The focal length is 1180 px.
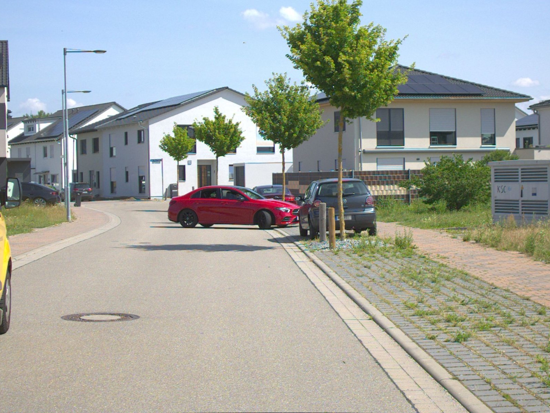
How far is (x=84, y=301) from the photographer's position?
14.7m

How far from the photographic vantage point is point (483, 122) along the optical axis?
66892 millimetres

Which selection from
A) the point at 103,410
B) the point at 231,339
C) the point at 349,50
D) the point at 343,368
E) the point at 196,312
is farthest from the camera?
the point at 349,50

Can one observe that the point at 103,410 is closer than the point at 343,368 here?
Yes

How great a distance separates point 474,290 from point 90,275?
20.7 feet

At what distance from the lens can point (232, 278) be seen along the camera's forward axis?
18.1 m

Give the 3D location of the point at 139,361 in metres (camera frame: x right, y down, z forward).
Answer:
(-1.15, 1.30, 9.99)

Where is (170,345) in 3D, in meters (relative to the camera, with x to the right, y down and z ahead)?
(-0.98, 1.29, 11.01)

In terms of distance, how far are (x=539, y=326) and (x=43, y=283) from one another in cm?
815

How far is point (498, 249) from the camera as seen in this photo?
22.4 meters

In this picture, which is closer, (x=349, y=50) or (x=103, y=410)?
(x=103, y=410)

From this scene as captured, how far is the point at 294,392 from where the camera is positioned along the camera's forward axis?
342 inches

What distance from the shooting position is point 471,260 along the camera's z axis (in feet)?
66.1

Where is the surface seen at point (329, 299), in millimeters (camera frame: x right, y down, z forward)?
(702, 1189, 15122)

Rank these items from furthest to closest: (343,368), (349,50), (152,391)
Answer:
(349,50) > (343,368) > (152,391)

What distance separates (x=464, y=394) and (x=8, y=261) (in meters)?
4.57

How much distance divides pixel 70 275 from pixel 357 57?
897 cm

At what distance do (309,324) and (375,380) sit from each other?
3.47 metres

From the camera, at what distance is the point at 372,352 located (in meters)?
10.6

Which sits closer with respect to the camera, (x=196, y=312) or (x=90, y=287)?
(x=196, y=312)

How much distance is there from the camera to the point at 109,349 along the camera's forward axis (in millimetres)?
10630

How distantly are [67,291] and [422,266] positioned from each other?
599 cm

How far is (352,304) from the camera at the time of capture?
14.7 metres
